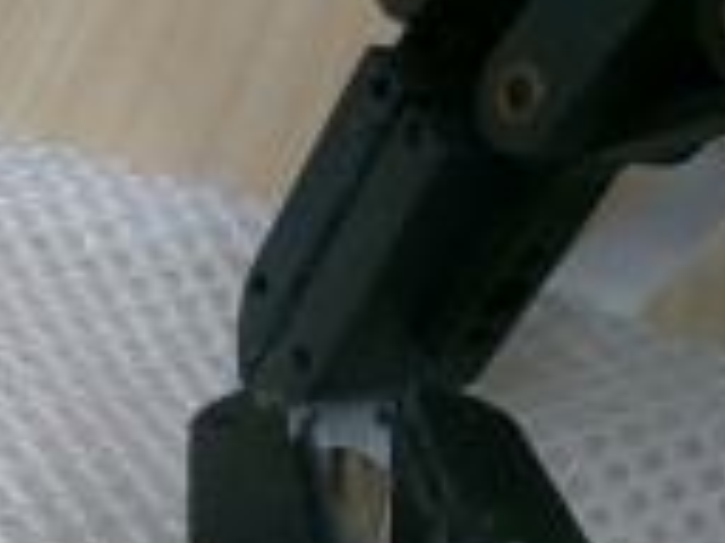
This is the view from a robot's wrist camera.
[request] What's the extra depth of pixel <529, 246> beyond pixel <461, 427> in millimetres? Tell me briefly.
[reply] Something like 26 mm.
[request] What's the z-distance of pixel <269, 517> from the camera in millimetres? Answer in a sentence.
[reply] It's roughly 76 mm from the lens.
[request] Distance of pixel <116, 42> from the lens in millimetres? Tell me briefly.
[reply] About 176 mm from the camera.
[request] Under 81 mm from the camera, pixel <716, 427>?
[reply] no
[request] what's the real distance pixel <461, 427> to pixel <659, 110>
In millimetres, please. Answer in a sentence.
[reply] I get 31 mm.
